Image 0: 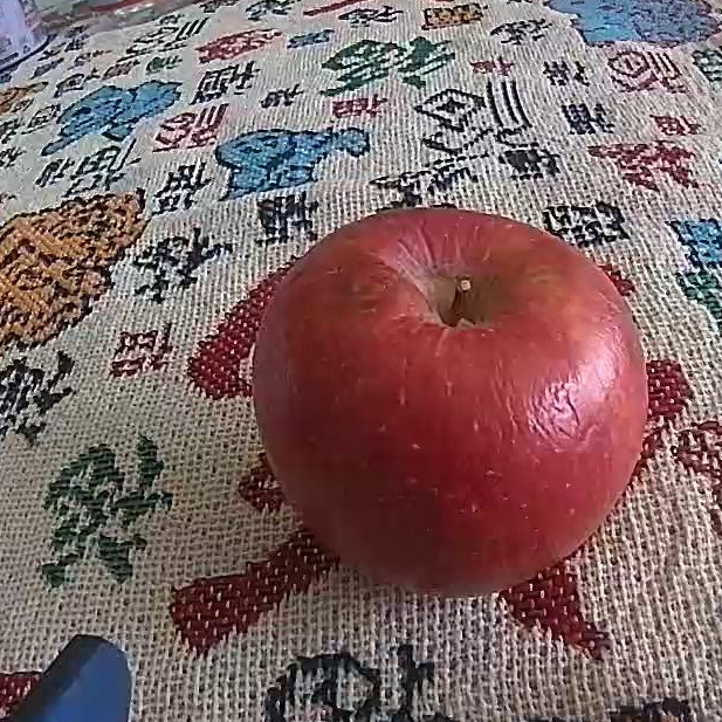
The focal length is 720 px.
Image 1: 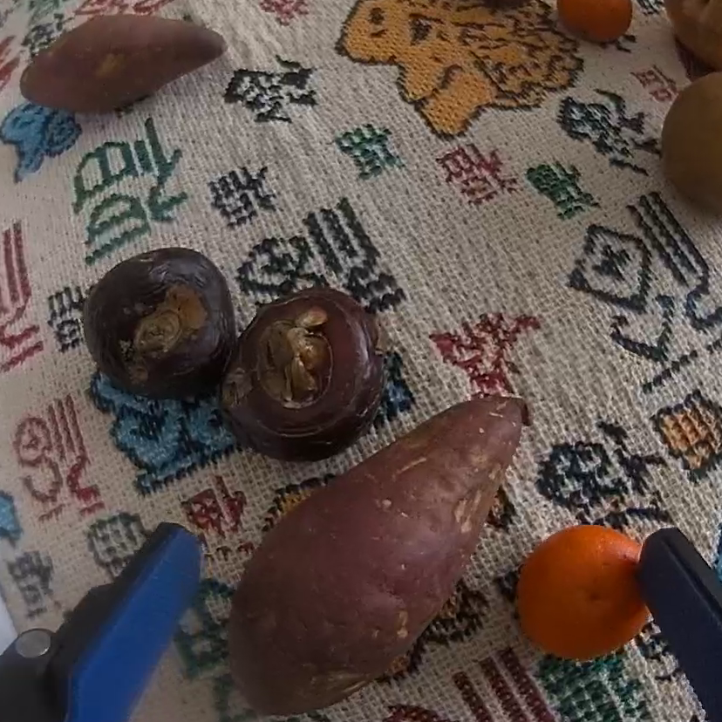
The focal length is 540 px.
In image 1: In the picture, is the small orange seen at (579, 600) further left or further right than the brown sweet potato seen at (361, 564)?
right

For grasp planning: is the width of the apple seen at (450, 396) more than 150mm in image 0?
No

